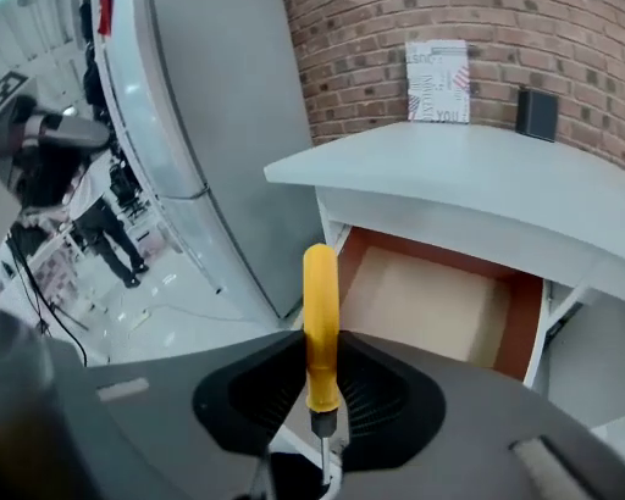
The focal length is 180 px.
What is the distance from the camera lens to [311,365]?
0.104 metres

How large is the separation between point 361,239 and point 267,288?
499 millimetres

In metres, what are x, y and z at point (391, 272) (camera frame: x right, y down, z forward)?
(0.149, 0.043, 0.333)

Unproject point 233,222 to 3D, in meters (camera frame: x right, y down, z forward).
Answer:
(-0.235, -0.081, 0.532)

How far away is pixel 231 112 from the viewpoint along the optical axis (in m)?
0.427

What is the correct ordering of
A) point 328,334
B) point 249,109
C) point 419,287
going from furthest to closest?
1. point 249,109
2. point 419,287
3. point 328,334

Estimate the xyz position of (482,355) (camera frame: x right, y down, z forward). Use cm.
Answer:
(25.3, 16.2, 19.4)

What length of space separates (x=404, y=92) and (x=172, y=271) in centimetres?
203.6

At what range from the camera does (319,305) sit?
0.106 metres

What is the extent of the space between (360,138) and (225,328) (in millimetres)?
1072

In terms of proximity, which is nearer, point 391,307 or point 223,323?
point 391,307

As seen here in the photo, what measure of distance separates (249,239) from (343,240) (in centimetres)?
39.8

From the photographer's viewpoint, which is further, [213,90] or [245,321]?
[245,321]

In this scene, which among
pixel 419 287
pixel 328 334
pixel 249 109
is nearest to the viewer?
pixel 328 334

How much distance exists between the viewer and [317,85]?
24.12 inches

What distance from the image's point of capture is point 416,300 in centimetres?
29.2

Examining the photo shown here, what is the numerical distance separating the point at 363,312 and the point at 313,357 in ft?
0.764

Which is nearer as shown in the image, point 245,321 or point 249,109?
point 249,109

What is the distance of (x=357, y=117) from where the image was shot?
615 millimetres

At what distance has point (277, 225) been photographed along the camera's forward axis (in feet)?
2.260

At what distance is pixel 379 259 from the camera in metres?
0.345

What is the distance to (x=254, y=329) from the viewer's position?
35.49 inches

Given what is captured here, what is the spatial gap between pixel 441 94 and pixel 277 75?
52.9 centimetres
